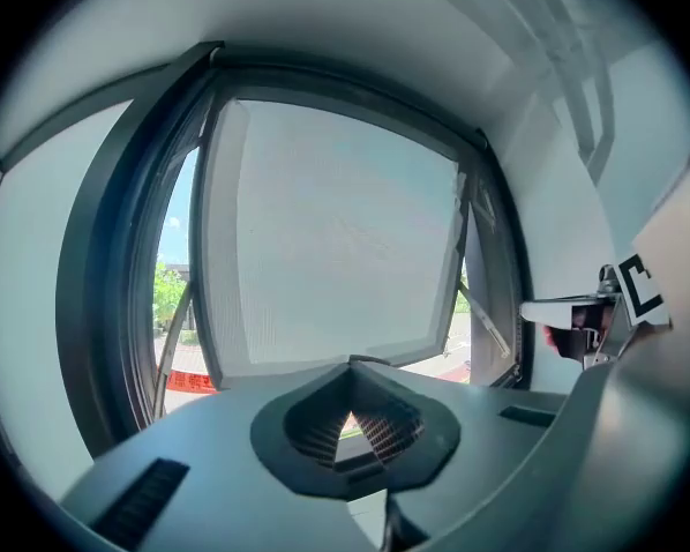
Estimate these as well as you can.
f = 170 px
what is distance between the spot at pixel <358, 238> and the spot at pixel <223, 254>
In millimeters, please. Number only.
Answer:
344
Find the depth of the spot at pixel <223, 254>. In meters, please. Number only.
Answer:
0.367
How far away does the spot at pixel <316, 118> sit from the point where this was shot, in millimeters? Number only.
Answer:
362
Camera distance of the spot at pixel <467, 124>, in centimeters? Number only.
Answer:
43.7
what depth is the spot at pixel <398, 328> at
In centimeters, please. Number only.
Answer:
56.8
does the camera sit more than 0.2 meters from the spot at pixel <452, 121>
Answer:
Yes
